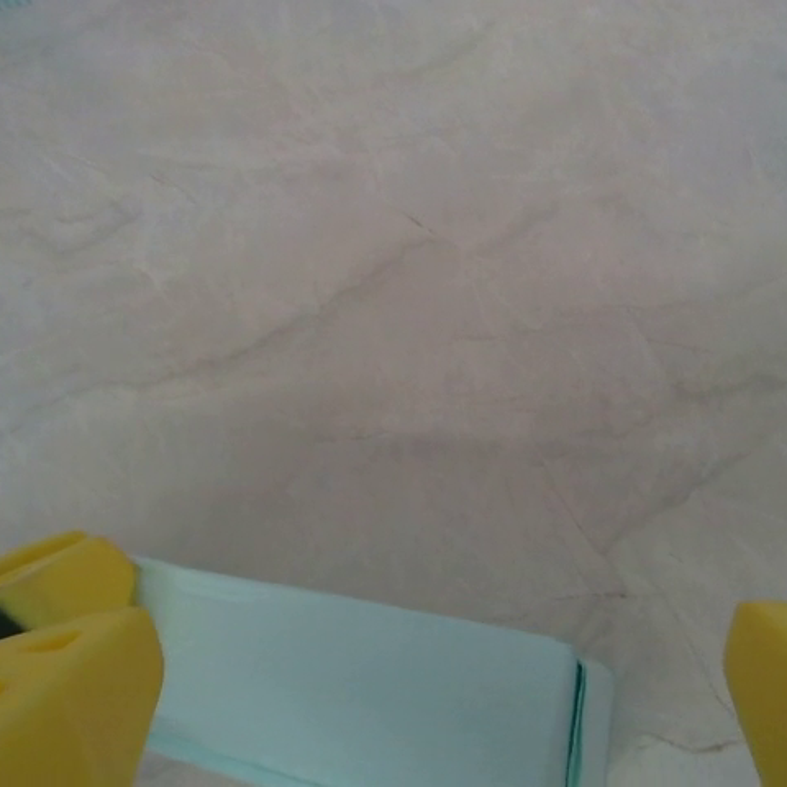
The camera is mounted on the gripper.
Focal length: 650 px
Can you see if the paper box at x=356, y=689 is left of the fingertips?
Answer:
Yes.
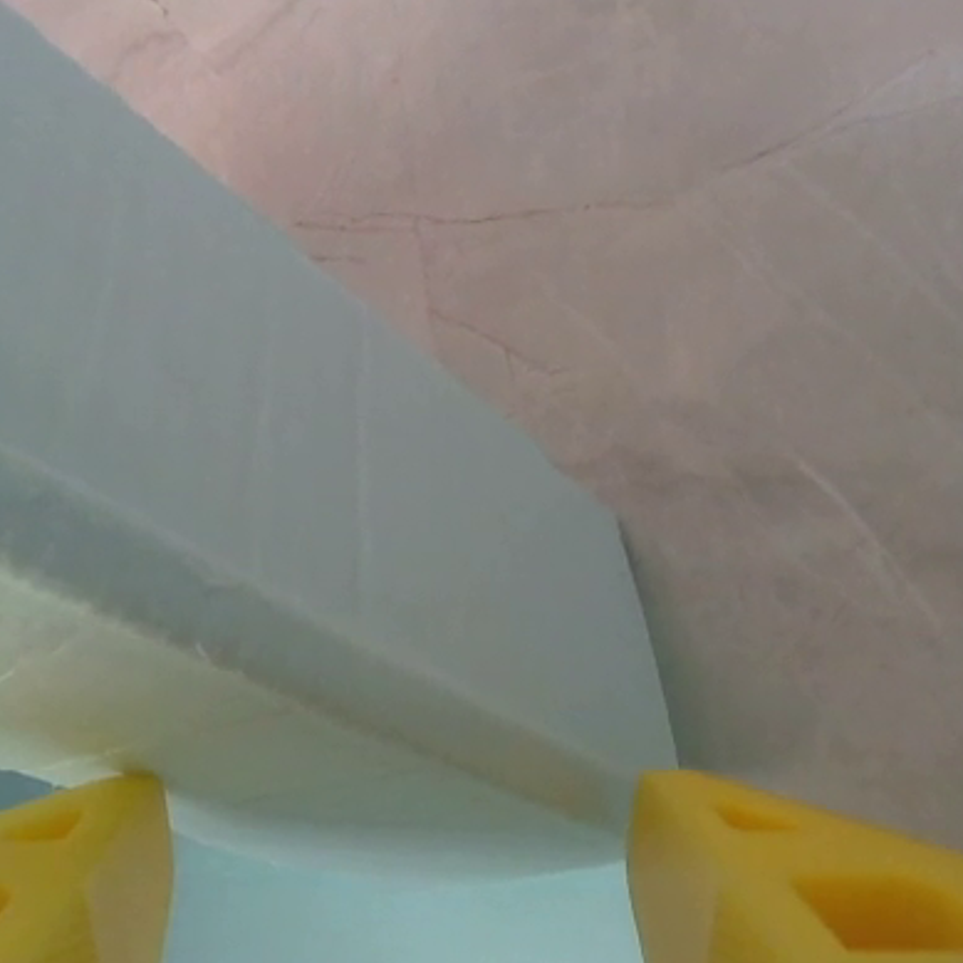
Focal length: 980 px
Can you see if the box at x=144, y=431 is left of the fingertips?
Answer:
Yes.
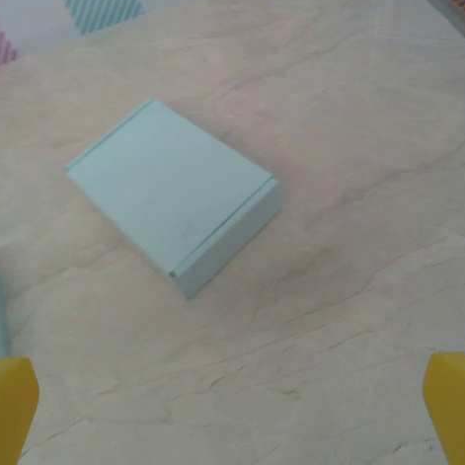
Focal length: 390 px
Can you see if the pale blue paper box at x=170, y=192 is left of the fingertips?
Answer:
Yes.
